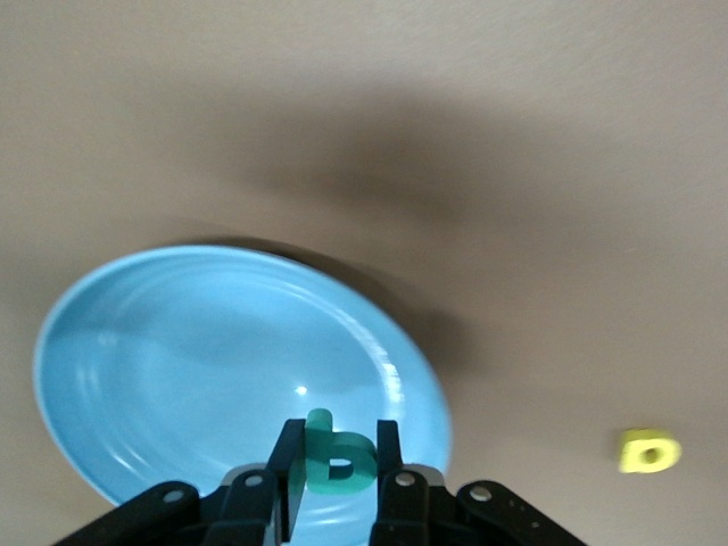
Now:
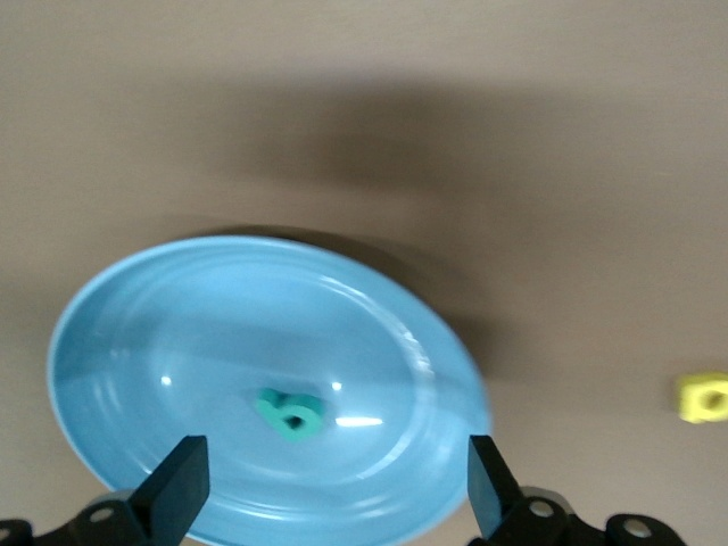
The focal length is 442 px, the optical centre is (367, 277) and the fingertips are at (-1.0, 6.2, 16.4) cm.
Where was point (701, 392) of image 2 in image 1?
[640, 446]
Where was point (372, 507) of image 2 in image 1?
[328, 515]
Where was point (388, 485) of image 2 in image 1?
[347, 494]
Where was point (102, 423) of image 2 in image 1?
[79, 403]
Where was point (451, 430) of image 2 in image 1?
[413, 445]
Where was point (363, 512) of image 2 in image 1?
[318, 519]
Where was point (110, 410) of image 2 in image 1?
[89, 392]
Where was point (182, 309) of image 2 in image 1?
[172, 309]
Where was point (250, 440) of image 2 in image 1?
[214, 435]
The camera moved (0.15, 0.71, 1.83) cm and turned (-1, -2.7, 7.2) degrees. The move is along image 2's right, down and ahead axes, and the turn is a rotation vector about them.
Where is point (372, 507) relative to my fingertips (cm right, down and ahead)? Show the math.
Match in image 1: (328, 515)
Lens distortion: small
With the camera's turn undone = (328, 515) rotated by (1, 2.7, -7.2) degrees = (378, 506)
Shift in x = 378 − 372 = 6 px, too small to triangulate
Depth by eye ≈ 23.7 cm
Right of the camera = (x − centre x) × depth ÷ focal length = (372 − 367) × 23.7 ÷ 442 = 0.3 cm
Down from the camera = (y − centre y) × depth ÷ focal length = (507 − 277) × 23.7 ÷ 442 = 12.3 cm
Offset = (right, down, depth) − fingertips = (0.3, 12.3, 23.7) − (-1.0, 6.2, 16.4) = (1.3, 6.1, 7.3) cm
Would closing now pinch that exact spot? no
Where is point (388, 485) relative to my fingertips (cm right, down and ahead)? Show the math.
Match in image 1: (347, 494)
Lens distortion: small
With the camera's turn undone = (347, 494) rotated by (1, 2.7, -7.2) degrees = (395, 484)
Shift in x = 395 − 388 = 7 px, too small to triangulate
Depth by eye ≈ 23.2 cm
Right of the camera = (x − centre x) × depth ÷ focal length = (388 − 367) × 23.2 ÷ 442 = 1.1 cm
Down from the camera = (y − centre y) × depth ÷ focal length = (485 − 277) × 23.2 ÷ 442 = 10.9 cm
Offset = (right, down, depth) − fingertips = (1.1, 10.9, 23.2) − (-1.0, 6.2, 16.4) = (2.1, 4.7, 6.8) cm
Would closing now pinch that exact spot? no
